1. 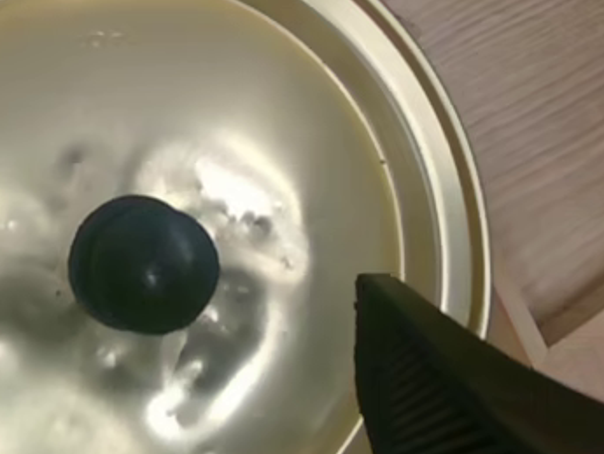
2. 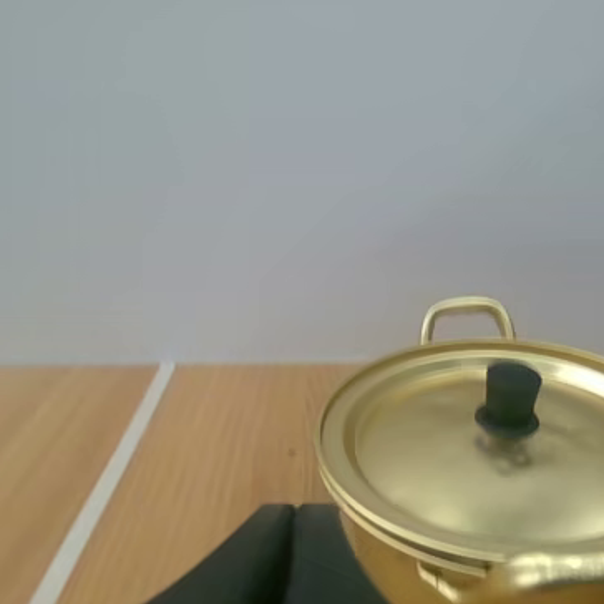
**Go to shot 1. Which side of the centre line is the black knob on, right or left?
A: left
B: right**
A

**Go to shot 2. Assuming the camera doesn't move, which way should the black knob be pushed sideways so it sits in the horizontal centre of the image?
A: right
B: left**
B

